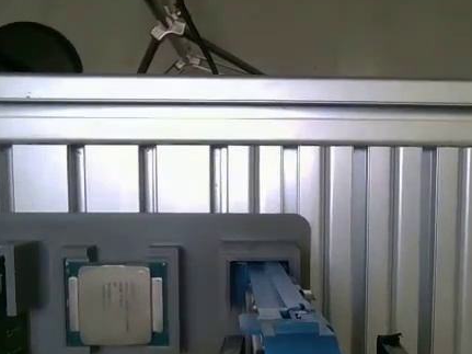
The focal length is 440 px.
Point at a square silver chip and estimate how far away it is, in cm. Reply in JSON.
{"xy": [115, 313], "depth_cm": 22.8}
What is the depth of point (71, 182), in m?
0.241
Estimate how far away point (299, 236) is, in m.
0.243
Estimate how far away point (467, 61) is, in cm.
108.9
